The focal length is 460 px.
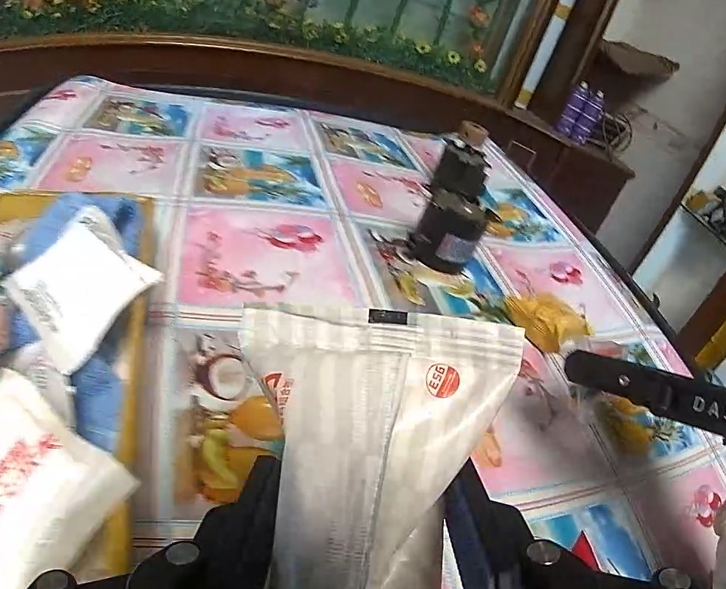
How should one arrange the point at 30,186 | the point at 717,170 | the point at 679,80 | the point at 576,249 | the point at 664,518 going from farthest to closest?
1. the point at 679,80
2. the point at 717,170
3. the point at 576,249
4. the point at 30,186
5. the point at 664,518

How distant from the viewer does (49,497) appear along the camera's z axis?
11.6cm

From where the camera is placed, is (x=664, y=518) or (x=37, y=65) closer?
(x=664, y=518)

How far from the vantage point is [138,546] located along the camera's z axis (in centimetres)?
15.8

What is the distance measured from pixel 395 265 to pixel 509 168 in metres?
0.38

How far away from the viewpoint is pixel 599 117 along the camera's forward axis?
1.40 meters

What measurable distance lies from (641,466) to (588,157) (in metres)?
1.50

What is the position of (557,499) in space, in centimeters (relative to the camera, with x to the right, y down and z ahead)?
(12.3, 12.5, 24.5)

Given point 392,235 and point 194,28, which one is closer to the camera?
point 392,235

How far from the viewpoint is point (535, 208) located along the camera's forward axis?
0.58 m

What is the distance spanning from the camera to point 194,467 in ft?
0.65

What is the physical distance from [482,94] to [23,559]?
167.2cm

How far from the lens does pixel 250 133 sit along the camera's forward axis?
54.3 cm

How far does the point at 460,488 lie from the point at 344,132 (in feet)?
2.01

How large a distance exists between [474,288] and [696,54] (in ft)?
5.79

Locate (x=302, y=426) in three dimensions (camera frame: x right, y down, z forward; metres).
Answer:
(-0.013, 0.028, 0.093)

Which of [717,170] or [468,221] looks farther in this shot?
[717,170]

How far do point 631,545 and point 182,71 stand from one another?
140.5 cm

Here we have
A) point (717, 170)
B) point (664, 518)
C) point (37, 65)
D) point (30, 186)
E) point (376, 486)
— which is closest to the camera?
point (376, 486)

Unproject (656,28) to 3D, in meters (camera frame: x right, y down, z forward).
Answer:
(1.228, -1.183, 1.395)

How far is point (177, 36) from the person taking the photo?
1.07 m

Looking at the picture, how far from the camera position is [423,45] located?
1.36 m

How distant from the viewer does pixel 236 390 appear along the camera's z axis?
244mm
